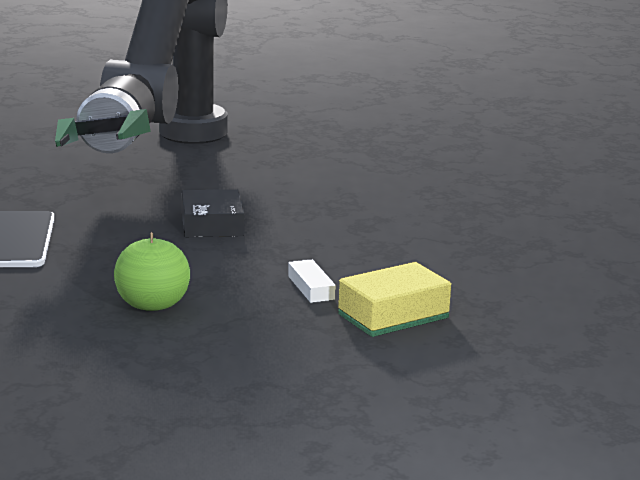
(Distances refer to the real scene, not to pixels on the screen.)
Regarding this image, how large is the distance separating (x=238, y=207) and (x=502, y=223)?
32.6 cm

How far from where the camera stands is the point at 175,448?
1133 millimetres

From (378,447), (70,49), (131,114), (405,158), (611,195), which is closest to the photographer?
(378,447)

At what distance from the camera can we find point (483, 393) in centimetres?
124.2

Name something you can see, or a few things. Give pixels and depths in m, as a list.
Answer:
- block (311,281): 1.426 m

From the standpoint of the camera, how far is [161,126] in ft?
6.29

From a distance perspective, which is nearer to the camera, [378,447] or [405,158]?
[378,447]

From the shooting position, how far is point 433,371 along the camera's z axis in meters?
1.28

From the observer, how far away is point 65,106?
2053 millimetres

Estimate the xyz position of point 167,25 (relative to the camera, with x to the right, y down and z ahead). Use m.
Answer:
(-0.195, -0.274, 1.721)

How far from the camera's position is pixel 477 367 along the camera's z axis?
129.0cm

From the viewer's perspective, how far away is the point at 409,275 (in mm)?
1390

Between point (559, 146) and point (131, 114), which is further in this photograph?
point (559, 146)

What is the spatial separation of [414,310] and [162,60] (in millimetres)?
544

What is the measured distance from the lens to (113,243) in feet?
5.08

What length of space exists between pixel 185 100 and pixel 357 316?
2.123 feet

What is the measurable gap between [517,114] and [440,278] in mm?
770

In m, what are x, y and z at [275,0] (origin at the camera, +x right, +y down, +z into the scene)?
(-0.093, -0.502, 2.825)
